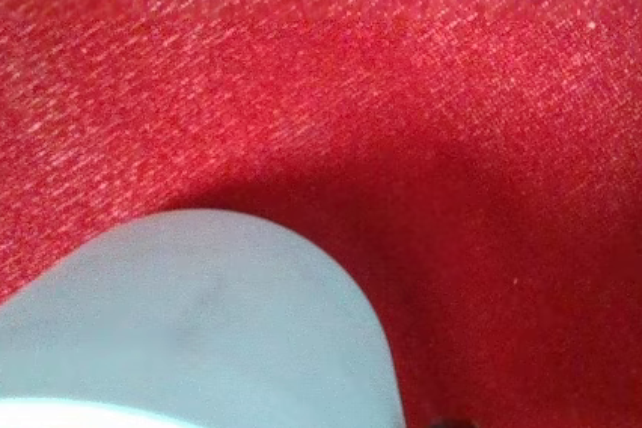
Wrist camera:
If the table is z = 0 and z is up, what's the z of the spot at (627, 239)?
It's 0.0 in up.
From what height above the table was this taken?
It's 6.9 in up.
